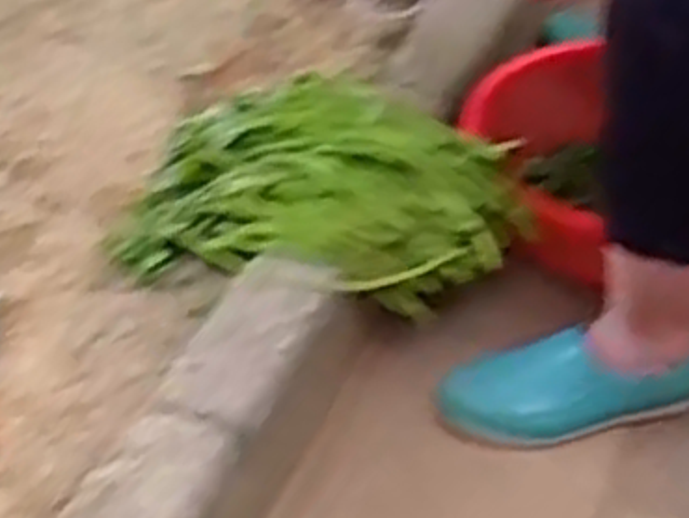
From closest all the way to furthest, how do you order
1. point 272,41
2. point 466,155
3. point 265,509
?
1. point 265,509
2. point 466,155
3. point 272,41

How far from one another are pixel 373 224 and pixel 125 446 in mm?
319

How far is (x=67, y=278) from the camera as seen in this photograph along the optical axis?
131.8 cm

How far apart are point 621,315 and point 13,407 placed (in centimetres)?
54.7

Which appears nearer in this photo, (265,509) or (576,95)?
(265,509)

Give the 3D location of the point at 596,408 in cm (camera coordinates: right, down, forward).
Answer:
(22.7, 13.5, 118.1)

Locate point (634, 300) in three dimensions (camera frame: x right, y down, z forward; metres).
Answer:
(0.241, 0.035, 1.087)

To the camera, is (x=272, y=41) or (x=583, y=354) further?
(x=272, y=41)

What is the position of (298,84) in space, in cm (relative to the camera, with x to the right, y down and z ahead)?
(-4.5, -17.3, 128.2)

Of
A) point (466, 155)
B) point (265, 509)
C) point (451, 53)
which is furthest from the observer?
point (451, 53)

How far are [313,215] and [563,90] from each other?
0.47 metres

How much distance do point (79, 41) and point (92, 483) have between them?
30.43 inches

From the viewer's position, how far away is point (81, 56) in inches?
62.23

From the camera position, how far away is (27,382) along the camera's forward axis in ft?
3.93

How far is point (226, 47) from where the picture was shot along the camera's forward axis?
1.69m

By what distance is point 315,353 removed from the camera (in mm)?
1151

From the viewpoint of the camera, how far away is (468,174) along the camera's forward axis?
1.22 metres

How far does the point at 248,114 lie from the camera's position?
1281 mm

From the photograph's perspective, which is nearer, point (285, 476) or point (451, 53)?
point (285, 476)

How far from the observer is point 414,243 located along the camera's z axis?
1196 millimetres

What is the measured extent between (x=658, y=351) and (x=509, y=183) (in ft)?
0.72

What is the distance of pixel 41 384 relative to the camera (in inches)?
47.31

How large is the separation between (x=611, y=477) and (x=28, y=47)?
90.1cm
